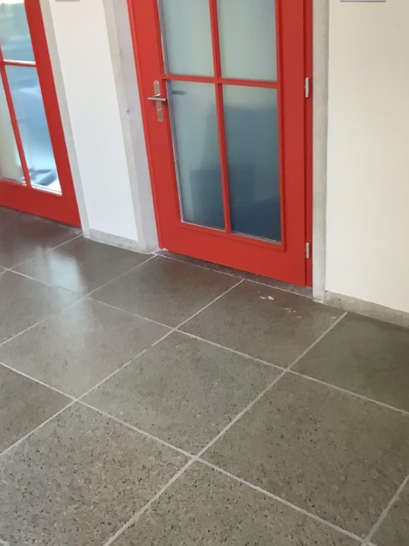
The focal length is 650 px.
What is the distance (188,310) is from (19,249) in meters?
1.52

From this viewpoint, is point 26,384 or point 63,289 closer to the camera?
point 26,384

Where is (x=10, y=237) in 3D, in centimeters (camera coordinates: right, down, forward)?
(-136, -25, 468)

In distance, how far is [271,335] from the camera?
328cm

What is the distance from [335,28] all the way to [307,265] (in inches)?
48.8

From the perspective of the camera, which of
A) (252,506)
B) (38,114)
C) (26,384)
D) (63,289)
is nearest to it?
(252,506)

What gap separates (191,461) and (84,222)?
2431 millimetres

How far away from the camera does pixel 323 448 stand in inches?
99.8

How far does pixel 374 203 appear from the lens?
10.2 ft

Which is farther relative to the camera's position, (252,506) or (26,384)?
(26,384)

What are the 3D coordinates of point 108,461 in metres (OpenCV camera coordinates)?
(-0.38, 0.74, 2.58)

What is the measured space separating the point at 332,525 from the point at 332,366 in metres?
0.93

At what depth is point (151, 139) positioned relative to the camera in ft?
12.8

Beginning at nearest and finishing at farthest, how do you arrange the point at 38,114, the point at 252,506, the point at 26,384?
the point at 252,506 → the point at 26,384 → the point at 38,114

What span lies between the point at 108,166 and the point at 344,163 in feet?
5.43

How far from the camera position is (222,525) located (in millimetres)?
2247

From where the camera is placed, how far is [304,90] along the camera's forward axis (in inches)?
125

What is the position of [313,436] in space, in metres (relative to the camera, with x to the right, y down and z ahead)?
(0.44, 0.66, 2.60)

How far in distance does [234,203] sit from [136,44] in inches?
40.3

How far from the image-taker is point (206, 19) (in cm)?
444

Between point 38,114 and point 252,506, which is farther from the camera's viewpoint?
point 38,114

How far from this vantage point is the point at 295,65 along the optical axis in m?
3.13

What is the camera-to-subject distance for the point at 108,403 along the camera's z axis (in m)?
2.91
